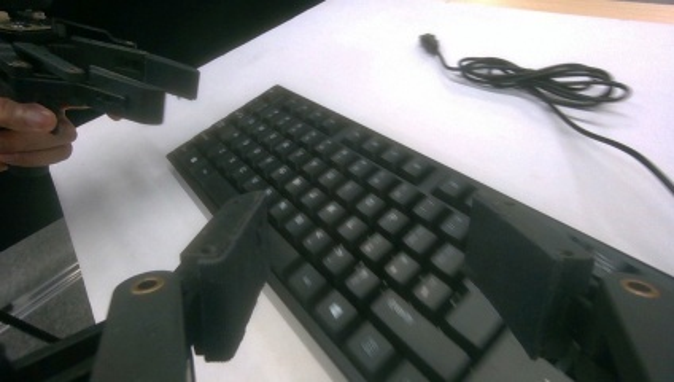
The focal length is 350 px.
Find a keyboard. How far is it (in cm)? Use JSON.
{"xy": [371, 204], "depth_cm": 20.8}
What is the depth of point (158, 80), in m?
0.265
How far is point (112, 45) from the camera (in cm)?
25.6
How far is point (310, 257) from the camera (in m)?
0.197
